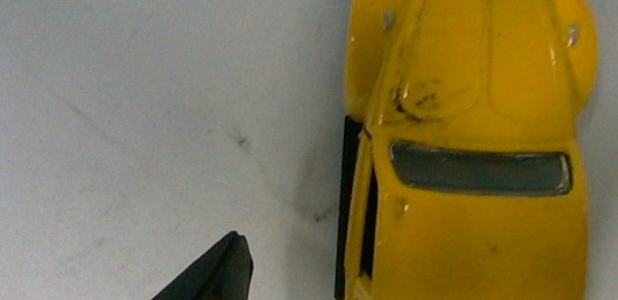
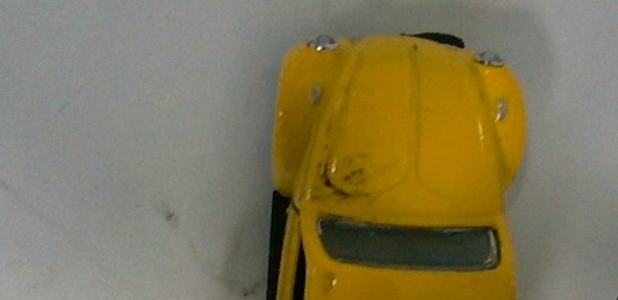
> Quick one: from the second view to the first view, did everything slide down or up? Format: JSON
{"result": "up"}
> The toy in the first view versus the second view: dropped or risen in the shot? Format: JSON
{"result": "risen"}
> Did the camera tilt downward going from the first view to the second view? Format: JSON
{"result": "no"}
